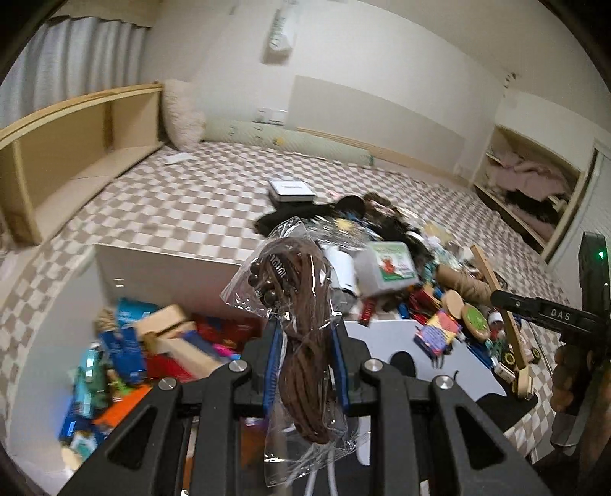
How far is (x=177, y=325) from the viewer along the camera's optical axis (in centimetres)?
28.1

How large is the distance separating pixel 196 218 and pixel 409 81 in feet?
4.305

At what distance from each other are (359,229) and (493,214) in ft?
3.914

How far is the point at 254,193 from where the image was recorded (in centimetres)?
68.2

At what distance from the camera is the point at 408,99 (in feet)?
3.298

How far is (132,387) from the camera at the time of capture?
0.568 feet

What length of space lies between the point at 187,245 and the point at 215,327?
0.743 ft

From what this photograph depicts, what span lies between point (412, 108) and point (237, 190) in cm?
113.6

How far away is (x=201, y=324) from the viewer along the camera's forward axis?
0.986 feet

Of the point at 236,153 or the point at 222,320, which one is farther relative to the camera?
the point at 236,153

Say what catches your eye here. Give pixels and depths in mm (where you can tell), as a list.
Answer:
- checkered mat [183,205]: 542 mm
- white container [160,263]: 258 mm
- clear plastic box [385,270]
- wooden shelf [68,153]

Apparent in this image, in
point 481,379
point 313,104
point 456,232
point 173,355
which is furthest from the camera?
point 313,104

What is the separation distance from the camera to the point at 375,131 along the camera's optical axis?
1.150 meters

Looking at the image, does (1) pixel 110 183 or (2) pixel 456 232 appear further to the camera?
(2) pixel 456 232

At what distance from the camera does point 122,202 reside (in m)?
0.475

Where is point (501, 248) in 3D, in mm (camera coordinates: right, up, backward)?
(917, 59, -797)

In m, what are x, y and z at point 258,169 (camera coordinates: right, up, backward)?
(-0.171, 0.352, -0.833)

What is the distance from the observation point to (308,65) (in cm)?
87.9
